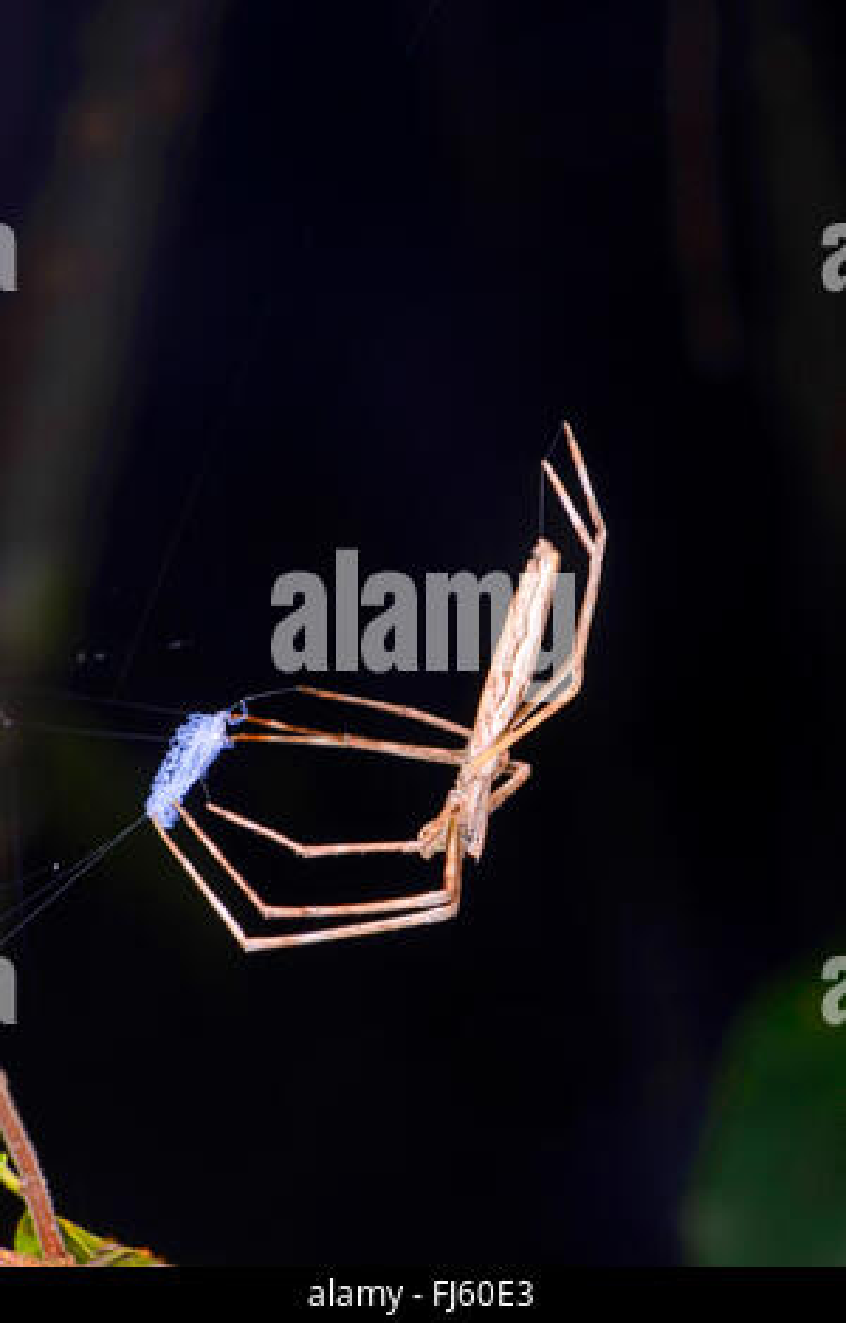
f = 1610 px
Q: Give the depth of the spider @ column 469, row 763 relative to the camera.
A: Close to 10.1 centimeters.
